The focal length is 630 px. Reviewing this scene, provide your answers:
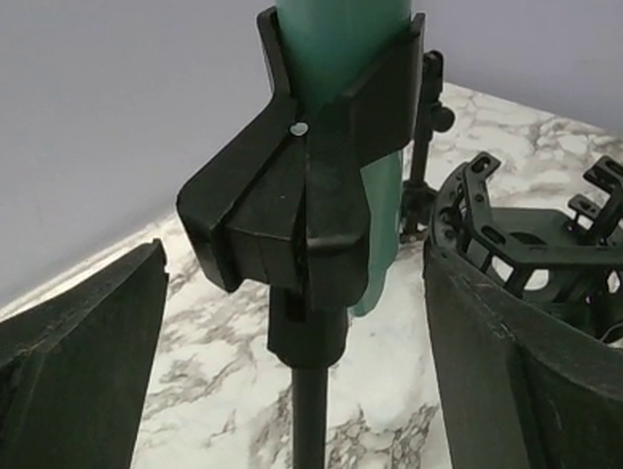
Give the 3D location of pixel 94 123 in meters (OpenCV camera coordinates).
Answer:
(-0.192, -0.099, 0.549)

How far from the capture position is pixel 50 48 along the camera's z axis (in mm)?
485

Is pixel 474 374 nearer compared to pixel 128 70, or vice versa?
pixel 474 374

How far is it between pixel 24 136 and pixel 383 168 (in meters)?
0.416

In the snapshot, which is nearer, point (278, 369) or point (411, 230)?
point (278, 369)

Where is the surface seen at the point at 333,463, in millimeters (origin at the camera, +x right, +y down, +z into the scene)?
(15, 152, 429)

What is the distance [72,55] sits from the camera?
50.3cm

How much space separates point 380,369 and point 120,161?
0.307 meters

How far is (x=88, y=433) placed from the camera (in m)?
0.113

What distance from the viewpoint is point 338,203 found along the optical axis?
0.123 meters

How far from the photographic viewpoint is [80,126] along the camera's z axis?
0.538 metres

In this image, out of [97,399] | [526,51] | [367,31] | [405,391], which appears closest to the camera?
[97,399]

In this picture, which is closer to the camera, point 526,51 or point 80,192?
point 80,192

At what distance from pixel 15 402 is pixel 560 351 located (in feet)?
0.245

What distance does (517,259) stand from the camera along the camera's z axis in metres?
0.253

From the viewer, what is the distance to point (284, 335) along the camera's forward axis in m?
0.172

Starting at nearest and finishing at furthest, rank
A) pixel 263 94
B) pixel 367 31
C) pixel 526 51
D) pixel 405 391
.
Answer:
pixel 367 31, pixel 405 391, pixel 263 94, pixel 526 51

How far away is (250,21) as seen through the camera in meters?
0.656

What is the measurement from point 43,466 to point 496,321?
0.073 meters

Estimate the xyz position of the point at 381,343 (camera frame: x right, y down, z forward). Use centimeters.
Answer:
(5.7, 8.8, 51.6)

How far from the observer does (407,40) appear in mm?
148

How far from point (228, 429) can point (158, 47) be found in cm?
34.4

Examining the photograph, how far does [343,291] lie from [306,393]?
0.069 m
